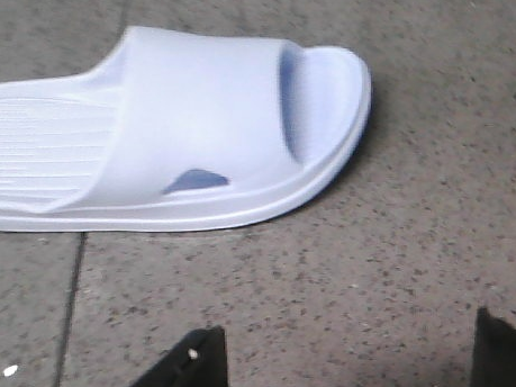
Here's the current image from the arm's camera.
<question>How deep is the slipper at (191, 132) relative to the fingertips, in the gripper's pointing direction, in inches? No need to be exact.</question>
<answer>Around 6 in.</answer>
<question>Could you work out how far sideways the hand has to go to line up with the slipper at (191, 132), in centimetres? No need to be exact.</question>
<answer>Left: 7 cm.</answer>
